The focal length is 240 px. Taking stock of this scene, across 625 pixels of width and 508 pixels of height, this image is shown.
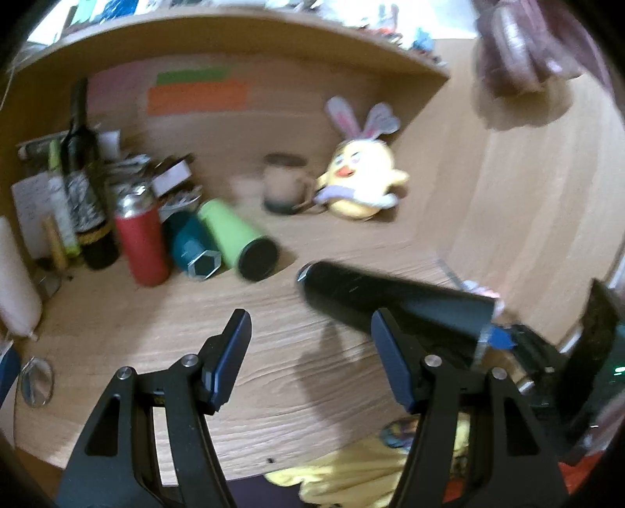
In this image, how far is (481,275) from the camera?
0.343 meters

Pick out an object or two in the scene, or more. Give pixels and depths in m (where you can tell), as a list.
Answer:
- teal cup [193, 250]: 0.276 m
- brown mug [283, 189]: 0.461 m
- green cup [238, 238]: 0.295 m
- red flask [143, 238]: 0.234 m
- wooden desk [156, 312]: 0.240 m
- wine bottle [84, 176]

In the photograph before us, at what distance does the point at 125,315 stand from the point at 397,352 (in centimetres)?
29.9

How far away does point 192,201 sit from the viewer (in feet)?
1.287

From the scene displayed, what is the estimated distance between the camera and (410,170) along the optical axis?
0.466 metres

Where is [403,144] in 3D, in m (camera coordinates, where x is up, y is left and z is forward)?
(0.240, -0.204, 0.467)

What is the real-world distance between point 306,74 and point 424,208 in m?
0.384

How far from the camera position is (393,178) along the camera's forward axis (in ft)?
1.470

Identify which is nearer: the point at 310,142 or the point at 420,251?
the point at 420,251

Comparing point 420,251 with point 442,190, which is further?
point 420,251

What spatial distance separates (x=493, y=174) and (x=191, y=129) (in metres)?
0.559

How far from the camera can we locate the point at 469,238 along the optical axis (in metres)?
0.360

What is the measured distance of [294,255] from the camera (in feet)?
1.256

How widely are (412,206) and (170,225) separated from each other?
1.512ft

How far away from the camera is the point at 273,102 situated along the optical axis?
16.98 inches

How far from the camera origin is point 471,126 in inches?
11.95

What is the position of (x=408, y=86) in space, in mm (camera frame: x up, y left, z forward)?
(365, -214, 403)

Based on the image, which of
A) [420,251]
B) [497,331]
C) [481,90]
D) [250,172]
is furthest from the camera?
[250,172]
